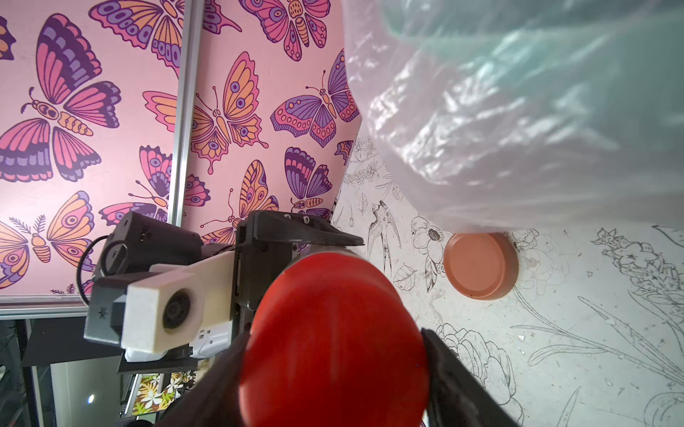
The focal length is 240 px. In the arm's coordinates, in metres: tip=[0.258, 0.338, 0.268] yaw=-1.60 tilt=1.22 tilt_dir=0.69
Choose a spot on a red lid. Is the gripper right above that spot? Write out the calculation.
Red lid: at (333, 341)
Where the gripper would land: (594, 320)
Error right in the image ≈ 0.023 m (measured in the arm's xy plane; from this camera angle, the point appears left of the landing spot)
Error up in the image ≈ 0.007 m (measured in the arm's xy plane; from this camera angle, the point appears below the landing spot)
Image right, in the arm's axes = (cos(yaw), sin(yaw)) = (cos(-1.60), sin(-1.60)) = (-0.029, -1.000)
Image up, in the arm's axes = (-sin(yaw), cos(yaw)) = (1.000, -0.029)
Move = error right × image right + error up × image up = 0.023 × (-0.029, -1.000) + 0.007 × (1.000, -0.029) = (0.006, -0.023) m
Goal = tip + move = (0.258, 0.338) + (0.006, -0.023) = (0.264, 0.315) m
Distance to move = √(0.006² + (-0.023)²) = 0.024 m
Lined up (within 0.02 m)? 0.024 ≥ 0.02, so no
